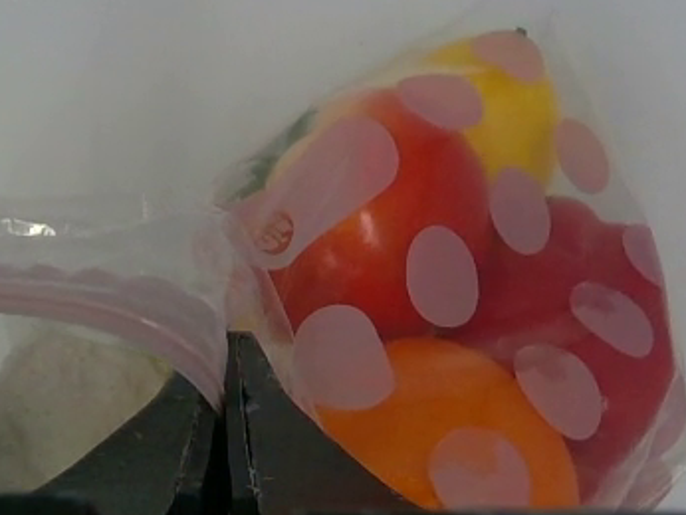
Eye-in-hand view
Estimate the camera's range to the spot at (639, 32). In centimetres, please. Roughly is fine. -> approx. 37 cm
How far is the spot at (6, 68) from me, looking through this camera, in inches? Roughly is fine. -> approx. 15 in
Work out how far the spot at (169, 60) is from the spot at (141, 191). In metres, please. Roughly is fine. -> approx. 0.07 m
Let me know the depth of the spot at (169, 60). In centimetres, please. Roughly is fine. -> approx. 37 cm
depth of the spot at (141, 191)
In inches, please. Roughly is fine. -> approx. 14 in
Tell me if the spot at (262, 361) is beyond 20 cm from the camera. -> no
